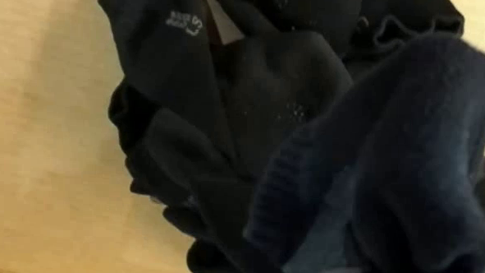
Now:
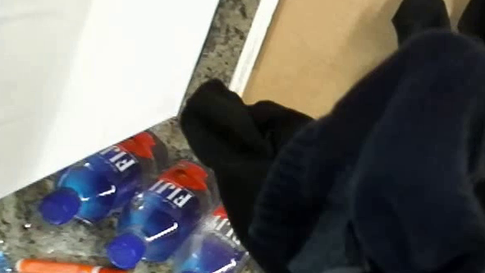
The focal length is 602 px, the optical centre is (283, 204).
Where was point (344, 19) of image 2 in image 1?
[24, 12]
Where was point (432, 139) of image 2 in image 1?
moved
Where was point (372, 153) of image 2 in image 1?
moved
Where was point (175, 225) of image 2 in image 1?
out of view
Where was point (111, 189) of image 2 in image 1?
out of view
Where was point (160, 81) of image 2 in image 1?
out of view
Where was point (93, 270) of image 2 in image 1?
out of view
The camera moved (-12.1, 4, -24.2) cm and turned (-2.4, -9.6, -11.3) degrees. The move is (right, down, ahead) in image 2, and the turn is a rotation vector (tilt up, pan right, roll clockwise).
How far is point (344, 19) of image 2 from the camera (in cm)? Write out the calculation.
Same point in image 1: (24, 12)
Lens distortion: small
Corrected for the turn = (24, 12) rotated by (2.4, 9.6, 11.3) degrees = (175, -42)
Disparity in x = 175 - 344 = -169 px
Pixels from centre = 175 - 283 = -108 px
Depth = (focal length * move right - pixels from centre * move ahead) / disparity = (602 * (-12.1) - (-108) * (-24.2)) / (-169) = (-7284.2 - 2613.6) / (-169) = -9897.8 / (-169) = 58.6 cm
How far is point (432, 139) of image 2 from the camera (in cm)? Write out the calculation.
Same point in image 1: it moved, so can't triangulate
Estimated depth: about 11.9 cm
